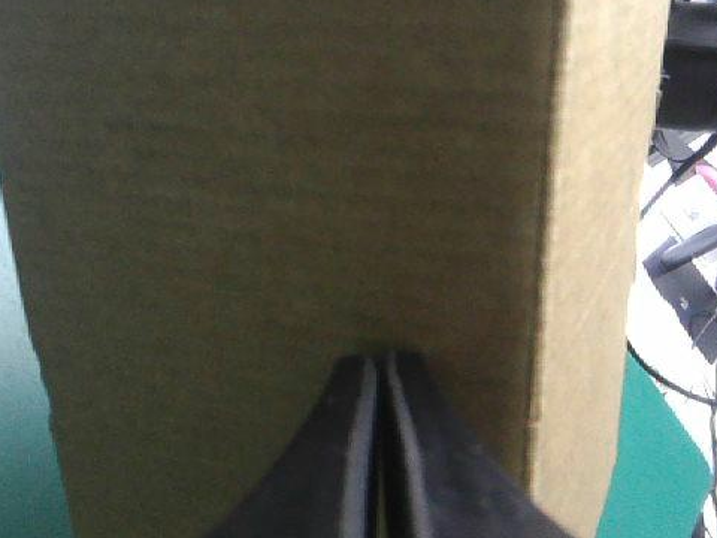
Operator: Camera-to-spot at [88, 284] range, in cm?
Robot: 14.3
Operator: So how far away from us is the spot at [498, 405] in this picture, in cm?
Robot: 11.7
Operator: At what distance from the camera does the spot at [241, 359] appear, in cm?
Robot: 13.5
